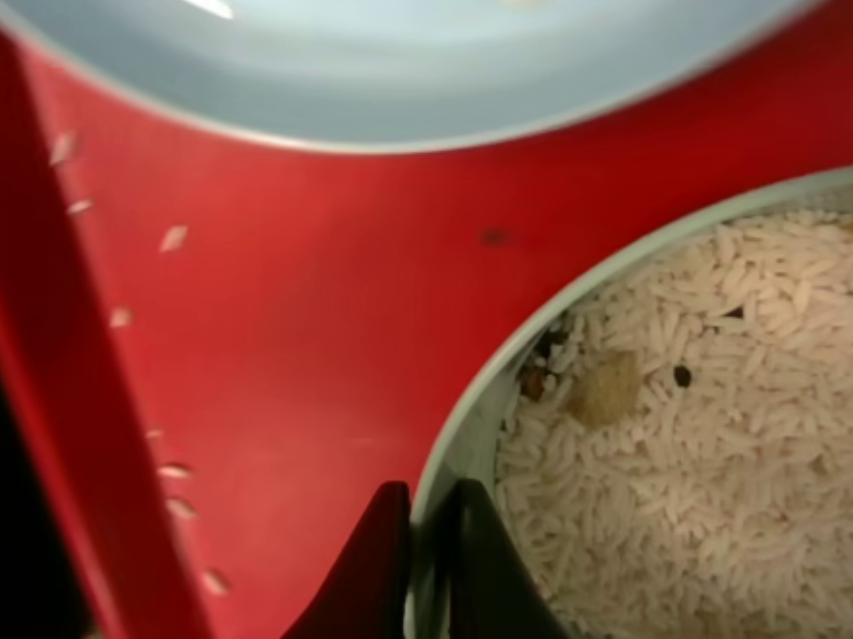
**Question:** If the gripper were to line up with the red serving tray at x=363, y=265, would it shift left or right?
**Answer:** left

**Question:** How far is the light-blue plate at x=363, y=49 from the end of the gripper fingers? Use centimeters. Number only.
**Answer:** 7.6

**Question:** In the gripper's camera frame: up or down to point at the red serving tray?
**Answer:** up

**Question:** tcp to the red serving tray along the approach axis, how far
Use centimeters. Number only.
**Answer:** 3.9

